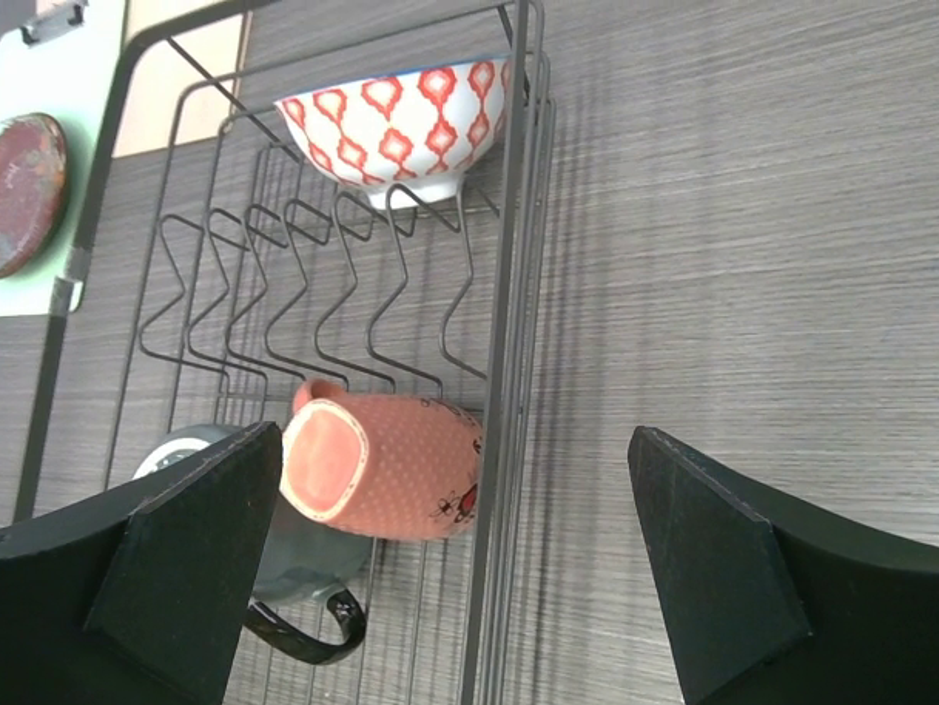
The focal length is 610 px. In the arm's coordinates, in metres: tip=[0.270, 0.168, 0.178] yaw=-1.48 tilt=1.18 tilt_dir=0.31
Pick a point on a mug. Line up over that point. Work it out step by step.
Mug: pixel (376, 463)
Going straight down, the gripper lands at: (613, 483)
Gap right in the image ≈ -0.060 m
Gap up in the image ≈ 0.001 m
Image right, in the arm's axes = (cos(yaw), sin(yaw)) = (cos(-1.48), sin(-1.48)) = (0.091, -0.996)
Image up, in the arm's axes = (-sin(yaw), cos(yaw)) = (0.996, 0.091)
Move = gap right · image right + gap up · image up = -0.060 · (0.091, -0.996) + 0.001 · (0.996, 0.091) = (-0.004, 0.060) m
New position = tip + move = (0.270, 0.168) + (-0.004, 0.060) = (0.266, 0.228) m
Distance to move = √((-0.004)² + 0.060²) = 0.060 m
Lined up already (within 0.02 m)? 0.060 ≥ 0.02, so no
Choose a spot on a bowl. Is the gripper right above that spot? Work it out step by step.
Bowl: pixel (415, 127)
Going straight down, the gripper lands at: (613, 483)
Gap right in the image ≈ -0.050 m
Gap up in the image ≈ 0.142 m
Image right, in the arm's axes = (cos(yaw), sin(yaw)) = (cos(-1.48), sin(-1.48)) = (0.091, -0.996)
Image up, in the arm's axes = (-sin(yaw), cos(yaw)) = (0.996, 0.091)
Move = gap right · image right + gap up · image up = -0.050 · (0.091, -0.996) + 0.142 · (0.996, 0.091) = (0.137, 0.063) m
New position = tip + move = (0.270, 0.168) + (0.137, 0.063) = (0.407, 0.231) m
Distance to move = √(0.137² + 0.063²) = 0.151 m
Lined up (within 0.02 m)? 0.151 ≥ 0.02, so no
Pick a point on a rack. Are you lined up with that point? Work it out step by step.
Rack: pixel (278, 281)
Going straight down, the gripper lands at: (613, 483)
Gap right in the image ≈ -0.217 m
Gap up in the image ≈ 0.138 m
Image right, in the arm's axes = (cos(yaw), sin(yaw)) = (cos(-1.48), sin(-1.48)) = (0.091, -0.996)
Image up, in the arm's axes = (-sin(yaw), cos(yaw)) = (0.996, 0.091)
Move = gap right · image right + gap up · image up = -0.217 · (0.091, -0.996) + 0.138 · (0.996, 0.091) = (0.118, 0.229) m
New position = tip + move = (0.270, 0.168) + (0.118, 0.229) = (0.388, 0.397) m
Distance to move = √(0.118² + 0.229²) = 0.258 m
Lined up (within 0.02 m)? 0.258 ≥ 0.02, so no
